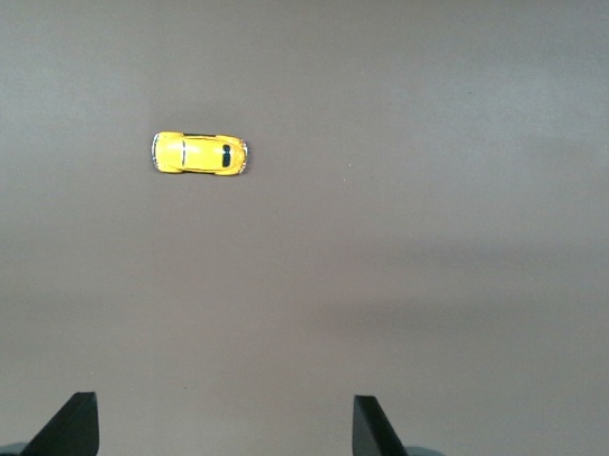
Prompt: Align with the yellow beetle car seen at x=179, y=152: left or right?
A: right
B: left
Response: B

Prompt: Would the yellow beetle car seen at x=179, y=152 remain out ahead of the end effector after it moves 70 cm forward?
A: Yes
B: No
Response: B

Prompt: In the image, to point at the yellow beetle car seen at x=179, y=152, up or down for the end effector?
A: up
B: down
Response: A

